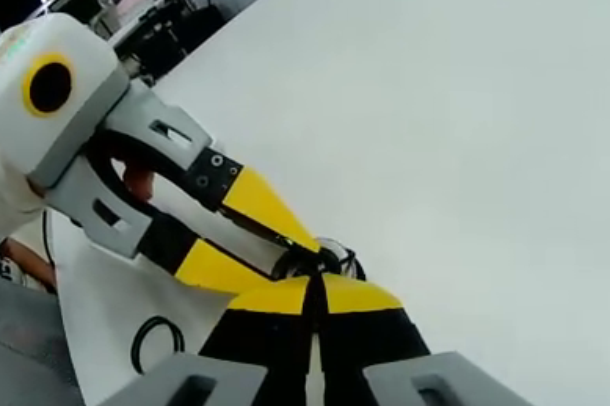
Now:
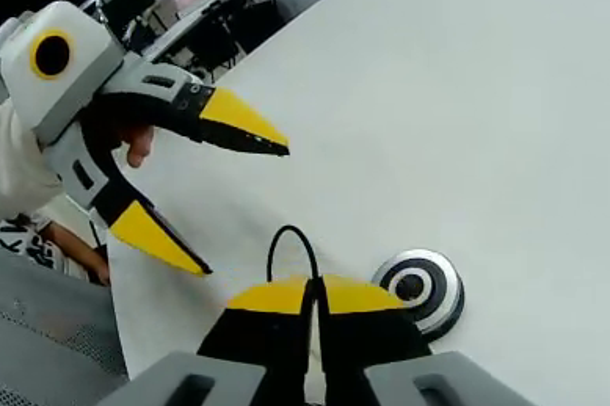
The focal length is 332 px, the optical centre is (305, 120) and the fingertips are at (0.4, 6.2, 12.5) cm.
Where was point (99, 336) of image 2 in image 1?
[55, 344]
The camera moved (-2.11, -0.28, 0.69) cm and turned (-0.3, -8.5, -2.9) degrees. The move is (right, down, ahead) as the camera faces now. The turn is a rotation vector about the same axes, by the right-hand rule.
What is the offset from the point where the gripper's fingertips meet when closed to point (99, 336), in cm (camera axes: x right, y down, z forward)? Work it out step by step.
Same point in image 1: (55, 344)
Lens distortion: too large to triangulate
Depth ≈ 19.9 cm
Right of the camera ≈ -17.7 cm
Down from the camera ≈ 18.6 cm
Offset = (right, down, depth) - fingertips = (-17.7, 18.6, 19.9) - (0.4, 6.2, 12.5) = (-18.1, 12.4, 7.4) cm
Between the fingers? no
